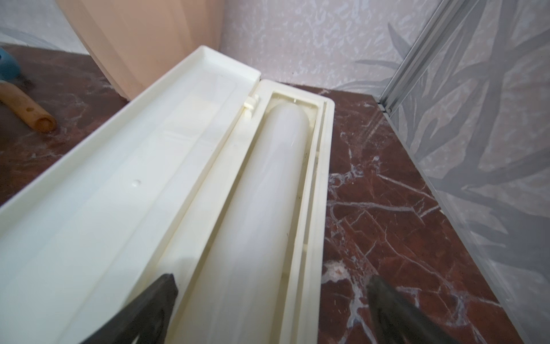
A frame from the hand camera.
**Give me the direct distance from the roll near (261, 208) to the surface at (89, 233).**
9.5 cm

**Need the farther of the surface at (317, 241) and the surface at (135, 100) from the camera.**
the surface at (135, 100)

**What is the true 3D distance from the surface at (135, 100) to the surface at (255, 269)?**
14.6 cm

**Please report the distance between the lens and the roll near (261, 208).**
13.3 cm

